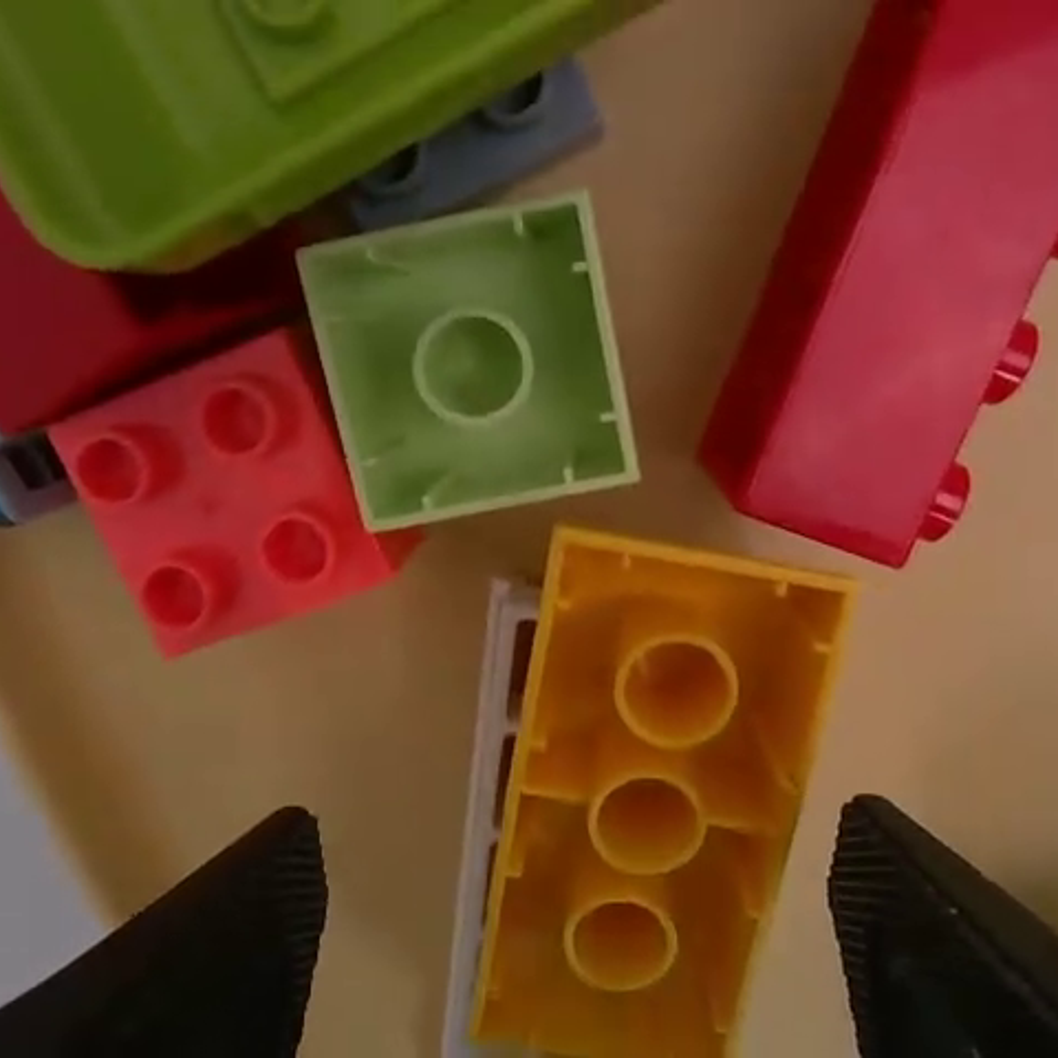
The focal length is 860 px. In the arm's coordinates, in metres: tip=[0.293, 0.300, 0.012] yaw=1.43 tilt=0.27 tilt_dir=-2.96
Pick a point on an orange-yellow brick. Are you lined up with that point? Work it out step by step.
Orange-yellow brick: pixel (646, 827)
Going straight down, the gripper lands at: (584, 829)
Offset right in the image ≈ 0.007 m
Offset up in the image ≈ -0.001 m
Image right, in the arm's axes = (cos(yaw), sin(yaw)) = (cos(1.43), sin(1.43)) = (0.140, 0.990)
Image up, in the arm's axes = (-sin(yaw), cos(yaw)) = (-0.990, 0.140)
Move = offset right × image right + offset up × image up = 0.007 × (0.140, 0.990) + (-0.001) × (-0.990, 0.140) = (0.002, 0.007) m
Goal = tip + move = (0.293, 0.300) + (0.002, 0.007) = (0.295, 0.307) m
Distance to move = √(0.002² + 0.007²) = 0.007 m
Lined up (within 0.02 m)? 0.007 < 0.02, so yes
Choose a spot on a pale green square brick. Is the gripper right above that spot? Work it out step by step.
Pale green square brick: pixel (472, 360)
Going straight down, the gripper lands at: (584, 829)
Offset right in the image ≈ -0.014 m
Offset up in the image ≈ 0.053 m
Image right, in the arm's axes = (cos(yaw), sin(yaw)) = (cos(1.43), sin(1.43)) = (0.140, 0.990)
Image up, in the arm's axes = (-sin(yaw), cos(yaw)) = (-0.990, 0.140)
Move = offset right × image right + offset up × image up = -0.014 × (0.140, 0.990) + 0.053 × (-0.990, 0.140) = (-0.054, -0.006) m
Goal = tip + move = (0.293, 0.300) + (-0.054, -0.006) = (0.239, 0.294) m
Distance to move = √((-0.054)² + (-0.006)²) = 0.054 m
Lined up (within 0.02 m)? 0.054 ≥ 0.02, so no
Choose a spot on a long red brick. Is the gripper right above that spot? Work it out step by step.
Long red brick: pixel (911, 265)
Going straight down, the gripper lands at: (584, 829)
Offset right in the image ≈ 0.033 m
Offset up in the image ≈ 0.062 m
Image right, in the arm's axes = (cos(yaw), sin(yaw)) = (cos(1.43), sin(1.43)) = (0.140, 0.990)
Image up, in the arm's axes = (-sin(yaw), cos(yaw)) = (-0.990, 0.140)
Move = offset right × image right + offset up × image up = 0.033 × (0.140, 0.990) + 0.062 × (-0.990, 0.140) = (-0.057, 0.041) m
Goal = tip + move = (0.293, 0.300) + (-0.057, 0.041) = (0.236, 0.341) m
Distance to move = √((-0.057)² + 0.041²) = 0.070 m
Lined up (within 0.02 m)? 0.070 ≥ 0.02, so no
